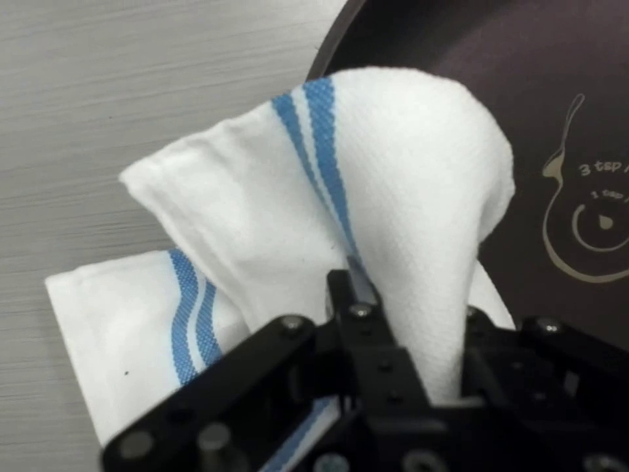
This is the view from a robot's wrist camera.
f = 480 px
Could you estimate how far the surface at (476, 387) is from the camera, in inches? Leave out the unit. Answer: 4.2
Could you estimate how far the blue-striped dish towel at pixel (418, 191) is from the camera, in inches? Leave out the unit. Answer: 5.1
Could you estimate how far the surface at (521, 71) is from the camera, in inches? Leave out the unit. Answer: 9.4
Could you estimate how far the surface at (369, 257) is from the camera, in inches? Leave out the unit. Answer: 5.5
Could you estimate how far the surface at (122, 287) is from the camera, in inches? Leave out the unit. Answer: 9.7
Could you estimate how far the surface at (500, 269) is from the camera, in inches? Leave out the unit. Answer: 10.0
